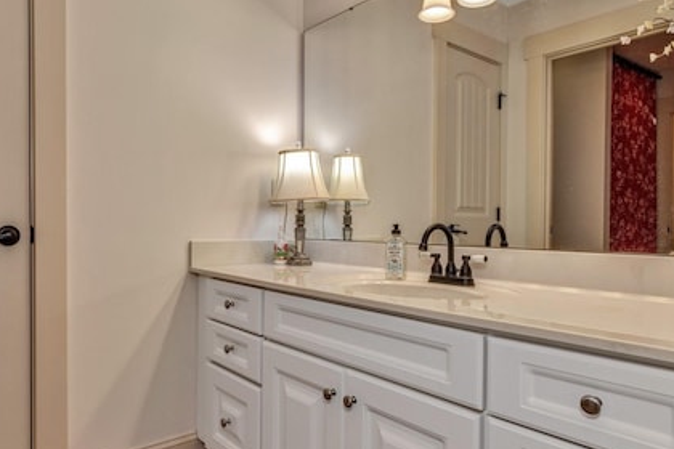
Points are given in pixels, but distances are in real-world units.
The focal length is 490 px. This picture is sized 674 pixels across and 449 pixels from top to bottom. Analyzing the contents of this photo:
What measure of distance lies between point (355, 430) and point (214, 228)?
105 cm

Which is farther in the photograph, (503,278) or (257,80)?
(257,80)

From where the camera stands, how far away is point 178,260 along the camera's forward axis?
1.86 meters

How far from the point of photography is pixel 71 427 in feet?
5.26

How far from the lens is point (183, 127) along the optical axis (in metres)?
1.88

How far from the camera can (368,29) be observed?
206cm

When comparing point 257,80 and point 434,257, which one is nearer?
point 434,257

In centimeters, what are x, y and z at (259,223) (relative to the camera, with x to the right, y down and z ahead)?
(-34, 0, 212)

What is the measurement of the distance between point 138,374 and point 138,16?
1.31 metres

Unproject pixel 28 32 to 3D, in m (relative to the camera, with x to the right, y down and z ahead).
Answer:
(-0.98, -0.61, 1.52)

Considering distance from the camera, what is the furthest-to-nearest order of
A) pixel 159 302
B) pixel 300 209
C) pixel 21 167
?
pixel 300 209 > pixel 159 302 > pixel 21 167

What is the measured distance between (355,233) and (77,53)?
1215 mm

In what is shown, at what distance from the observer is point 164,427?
1827 millimetres

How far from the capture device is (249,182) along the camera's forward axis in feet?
6.83

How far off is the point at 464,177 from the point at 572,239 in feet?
1.34

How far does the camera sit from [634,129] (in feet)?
4.36

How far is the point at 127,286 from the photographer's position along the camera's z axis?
1733 millimetres

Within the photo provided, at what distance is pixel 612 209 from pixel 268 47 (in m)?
1.50

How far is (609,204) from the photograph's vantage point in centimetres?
138

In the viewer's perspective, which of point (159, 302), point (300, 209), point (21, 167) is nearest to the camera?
point (21, 167)

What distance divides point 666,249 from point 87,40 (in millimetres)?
1837

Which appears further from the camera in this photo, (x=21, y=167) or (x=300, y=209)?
(x=300, y=209)

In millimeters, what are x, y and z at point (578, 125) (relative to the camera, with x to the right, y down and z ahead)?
(671, -275, 1441)
